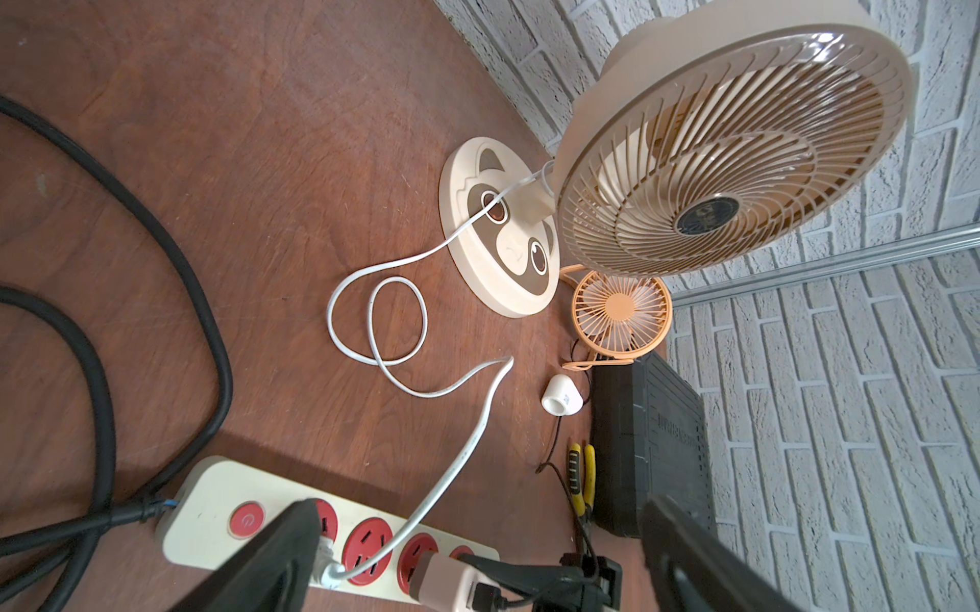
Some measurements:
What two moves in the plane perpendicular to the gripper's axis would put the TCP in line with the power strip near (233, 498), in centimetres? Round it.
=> To center the power strip near (233, 498) on the tool axis, the gripper moves 13 centimetres to the left and 7 centimetres down.
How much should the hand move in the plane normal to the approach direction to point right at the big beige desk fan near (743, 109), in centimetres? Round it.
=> It's 16 centimetres to the right and 10 centimetres up.
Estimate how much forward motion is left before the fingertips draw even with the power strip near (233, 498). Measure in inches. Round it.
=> Roughly 2 inches ahead of the tips.
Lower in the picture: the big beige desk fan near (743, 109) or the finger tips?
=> In the picture, the finger tips appear lower than the big beige desk fan near (743, 109).
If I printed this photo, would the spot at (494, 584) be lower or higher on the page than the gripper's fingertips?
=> The spot at (494, 584) is lower in the photo.
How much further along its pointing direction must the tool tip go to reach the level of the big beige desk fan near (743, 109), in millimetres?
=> 179 millimetres or so.
